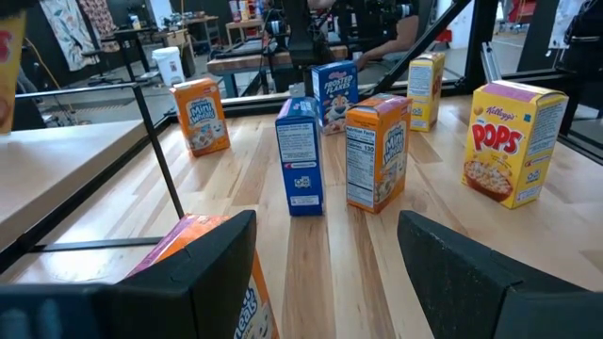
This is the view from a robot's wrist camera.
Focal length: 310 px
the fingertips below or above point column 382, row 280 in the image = above
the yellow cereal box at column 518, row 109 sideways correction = 20.3 cm right
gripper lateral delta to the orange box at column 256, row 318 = 4.0 cm left
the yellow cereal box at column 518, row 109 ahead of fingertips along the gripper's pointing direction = 20.7 cm
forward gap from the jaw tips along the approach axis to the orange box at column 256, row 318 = 5.1 cm
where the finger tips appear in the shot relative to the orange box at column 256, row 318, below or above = above
